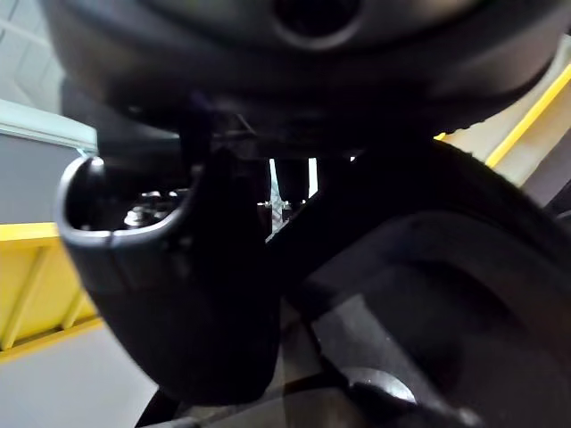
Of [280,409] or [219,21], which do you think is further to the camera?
[280,409]

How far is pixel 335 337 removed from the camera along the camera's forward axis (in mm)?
71

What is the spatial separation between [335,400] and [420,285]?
3.6 cm

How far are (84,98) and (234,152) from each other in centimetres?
3.2

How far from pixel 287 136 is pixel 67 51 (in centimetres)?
4.4

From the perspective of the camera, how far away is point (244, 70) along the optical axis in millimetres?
48

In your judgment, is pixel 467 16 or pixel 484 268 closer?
pixel 467 16

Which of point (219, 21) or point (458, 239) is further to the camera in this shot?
point (458, 239)

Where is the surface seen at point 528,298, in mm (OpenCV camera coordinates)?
(52, 18, 59)

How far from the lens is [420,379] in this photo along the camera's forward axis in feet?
0.214

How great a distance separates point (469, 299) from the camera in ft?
0.208

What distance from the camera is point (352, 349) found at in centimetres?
7.0

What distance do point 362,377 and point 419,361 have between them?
1.5cm

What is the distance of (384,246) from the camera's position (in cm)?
6.7

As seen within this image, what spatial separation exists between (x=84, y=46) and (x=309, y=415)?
91mm

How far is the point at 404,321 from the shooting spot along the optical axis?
0.217ft

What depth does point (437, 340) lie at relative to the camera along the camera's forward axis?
0.210ft

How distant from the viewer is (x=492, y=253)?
6.1 centimetres

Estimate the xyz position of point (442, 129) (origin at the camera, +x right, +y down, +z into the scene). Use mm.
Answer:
(34, -20, 62)

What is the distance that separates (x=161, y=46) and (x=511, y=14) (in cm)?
5.7

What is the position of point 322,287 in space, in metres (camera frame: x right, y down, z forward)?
(0.008, 0.018, 0.071)
